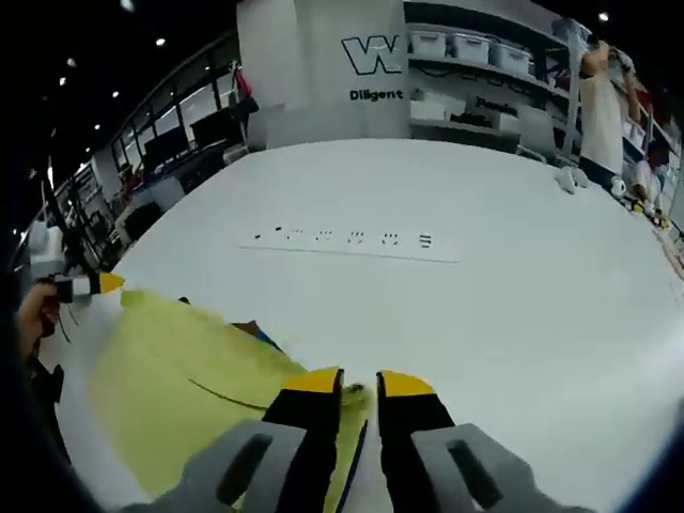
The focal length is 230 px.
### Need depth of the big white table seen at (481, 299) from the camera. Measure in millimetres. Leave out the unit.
191

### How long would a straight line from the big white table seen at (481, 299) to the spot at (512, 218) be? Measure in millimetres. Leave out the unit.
193

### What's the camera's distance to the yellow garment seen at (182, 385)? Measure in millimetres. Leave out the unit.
144

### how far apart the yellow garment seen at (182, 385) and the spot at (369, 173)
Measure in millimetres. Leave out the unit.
467

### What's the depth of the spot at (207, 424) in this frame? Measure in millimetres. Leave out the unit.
119

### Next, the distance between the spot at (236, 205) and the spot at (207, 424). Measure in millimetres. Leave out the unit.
405

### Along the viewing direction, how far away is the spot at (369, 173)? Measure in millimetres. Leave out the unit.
440

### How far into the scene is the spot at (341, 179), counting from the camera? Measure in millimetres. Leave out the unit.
430

